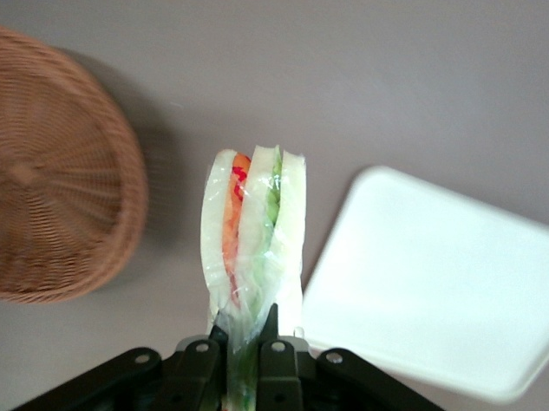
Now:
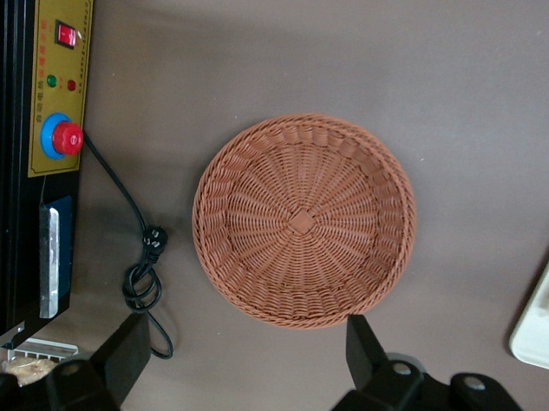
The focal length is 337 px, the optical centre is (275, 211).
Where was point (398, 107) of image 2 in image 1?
[133, 28]
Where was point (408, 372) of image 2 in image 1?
on the gripper
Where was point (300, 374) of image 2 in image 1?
[65, 351]
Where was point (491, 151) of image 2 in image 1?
[257, 95]
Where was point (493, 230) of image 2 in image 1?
hidden
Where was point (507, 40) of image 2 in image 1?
out of view
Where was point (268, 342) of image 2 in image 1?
[19, 317]
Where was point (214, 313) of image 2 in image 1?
out of view
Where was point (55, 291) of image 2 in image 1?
out of view
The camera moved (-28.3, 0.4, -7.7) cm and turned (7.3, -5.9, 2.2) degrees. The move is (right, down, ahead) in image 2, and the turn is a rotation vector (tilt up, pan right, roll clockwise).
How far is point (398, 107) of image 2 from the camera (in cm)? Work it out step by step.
Same point in image 1: (133, 28)
Lens distortion: small
Corrected for the turn = (133, 28) rotated by (-7.3, 5.9, -2.2) degrees = (173, 90)
Disparity in x = 173 − 398 = -225 px
Pixels from centre = 173 − 275 = -102 px
Depth = (focal length × move right − pixels from centre × move ahead) / disparity = (337 × (-28.3) − (-102) × (-7.7)) / (-225) = (-9537.1 − 785.4) / (-225) = -10322.5 / (-225) = 45.9 cm
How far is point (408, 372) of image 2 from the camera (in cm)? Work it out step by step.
Same point in image 1: it moves with the camera, so can't triangulate
Depth ≈ 10.1 cm
